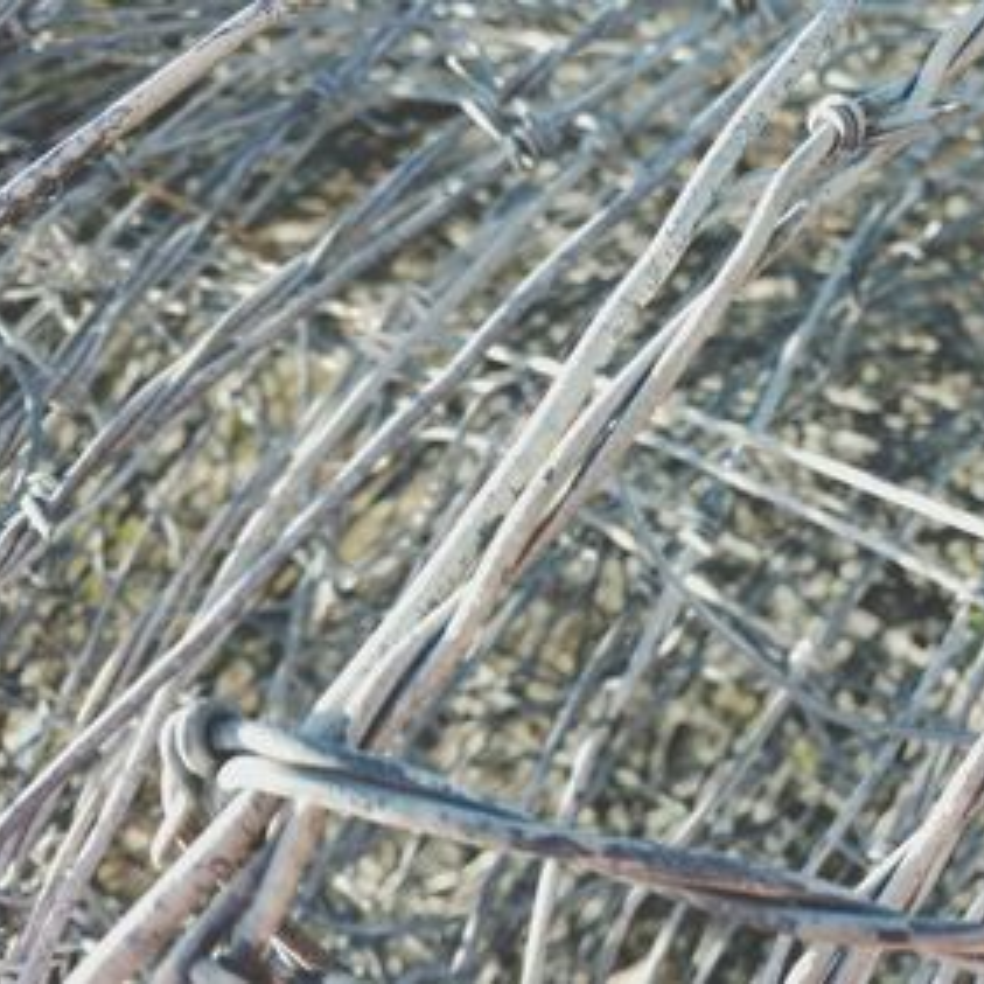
what depth is the wire knot located at (187, 772) at
I need it in mm. A rough figure will do. Just the number.
Answer:
361
